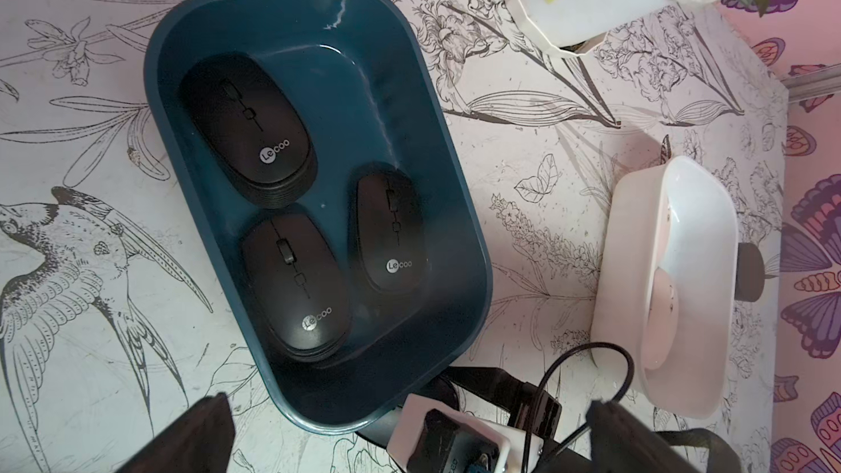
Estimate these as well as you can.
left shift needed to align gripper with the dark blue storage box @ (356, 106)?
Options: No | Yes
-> Yes
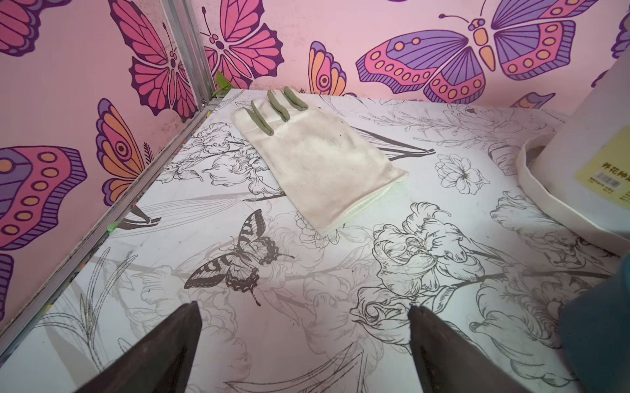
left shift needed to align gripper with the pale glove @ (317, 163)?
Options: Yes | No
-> No
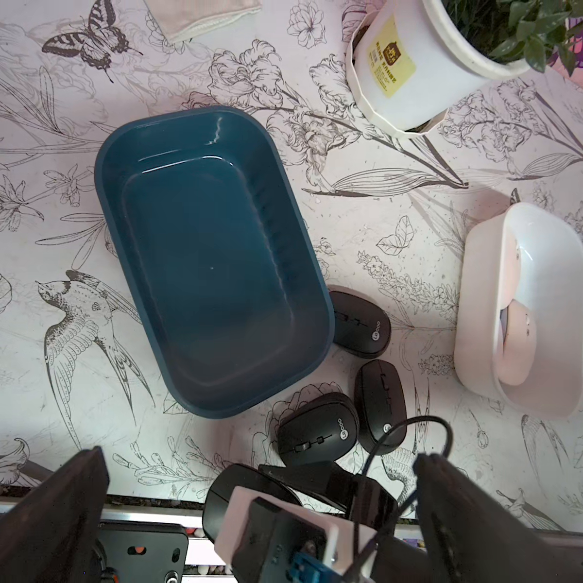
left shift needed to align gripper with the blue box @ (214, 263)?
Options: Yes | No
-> Yes
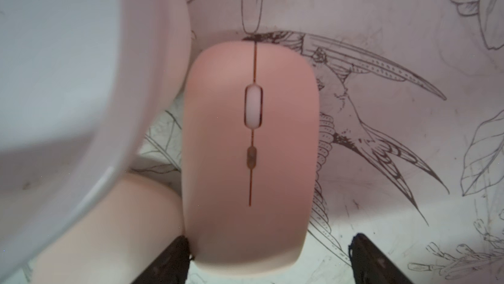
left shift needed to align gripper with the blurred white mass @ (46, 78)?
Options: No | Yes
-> Yes
